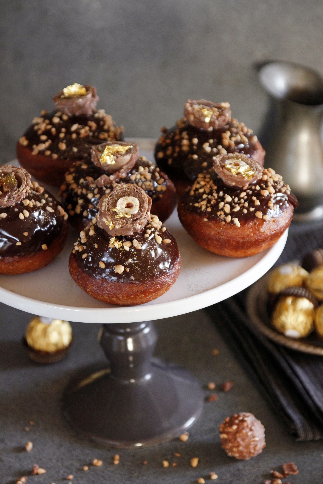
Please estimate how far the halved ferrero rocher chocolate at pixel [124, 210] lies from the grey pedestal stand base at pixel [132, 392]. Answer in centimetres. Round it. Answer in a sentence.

As the crow flies, the halved ferrero rocher chocolate at pixel [124, 210] to the grey pedestal stand base at pixel [132, 392] is 18 centimeters.

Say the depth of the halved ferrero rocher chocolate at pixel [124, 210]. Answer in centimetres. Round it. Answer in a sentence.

The halved ferrero rocher chocolate at pixel [124, 210] has a depth from the camera of 41 centimeters.

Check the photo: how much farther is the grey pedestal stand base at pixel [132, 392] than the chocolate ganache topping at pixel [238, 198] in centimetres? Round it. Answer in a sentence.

The additional distance from the camera to the grey pedestal stand base at pixel [132, 392], beyond the chocolate ganache topping at pixel [238, 198], is 11 centimeters.

